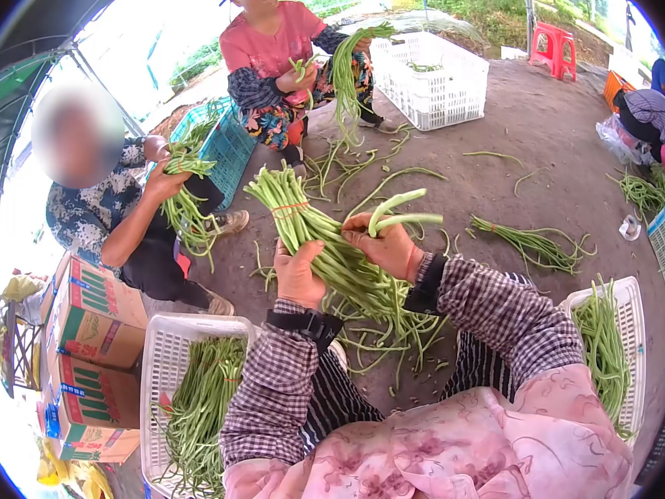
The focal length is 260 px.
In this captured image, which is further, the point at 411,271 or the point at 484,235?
the point at 484,235

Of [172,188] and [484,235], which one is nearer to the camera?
[172,188]

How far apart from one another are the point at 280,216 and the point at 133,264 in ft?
1.717

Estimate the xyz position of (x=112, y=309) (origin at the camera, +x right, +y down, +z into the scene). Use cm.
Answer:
(-99.0, 26.7, 80.9)

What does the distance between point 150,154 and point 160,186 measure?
299 millimetres

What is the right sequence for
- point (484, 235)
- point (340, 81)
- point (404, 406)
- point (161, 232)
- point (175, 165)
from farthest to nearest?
point (161, 232), point (484, 235), point (340, 81), point (404, 406), point (175, 165)

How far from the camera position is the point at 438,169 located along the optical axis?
35.66 inches

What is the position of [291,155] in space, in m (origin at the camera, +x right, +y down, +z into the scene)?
(-0.184, -0.422, 1.087)

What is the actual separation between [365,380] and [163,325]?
25.13 inches

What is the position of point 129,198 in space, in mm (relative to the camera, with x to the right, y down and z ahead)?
(-704, -181, 670)

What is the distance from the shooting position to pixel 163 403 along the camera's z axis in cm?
55.2

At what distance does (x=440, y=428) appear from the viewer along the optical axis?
22.5cm

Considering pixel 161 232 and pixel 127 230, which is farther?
pixel 161 232

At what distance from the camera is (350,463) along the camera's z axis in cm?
21.7

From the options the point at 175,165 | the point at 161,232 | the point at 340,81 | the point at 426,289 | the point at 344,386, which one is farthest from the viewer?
the point at 161,232

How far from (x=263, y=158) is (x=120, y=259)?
88.8 centimetres

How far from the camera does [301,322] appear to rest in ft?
1.031

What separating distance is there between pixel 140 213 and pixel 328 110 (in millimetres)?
1163

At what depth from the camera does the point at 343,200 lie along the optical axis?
0.980m

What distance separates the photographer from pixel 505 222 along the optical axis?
2.462ft

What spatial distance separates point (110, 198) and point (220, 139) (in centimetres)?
60.9

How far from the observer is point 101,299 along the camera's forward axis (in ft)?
2.591

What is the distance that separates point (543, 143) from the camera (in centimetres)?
82.7
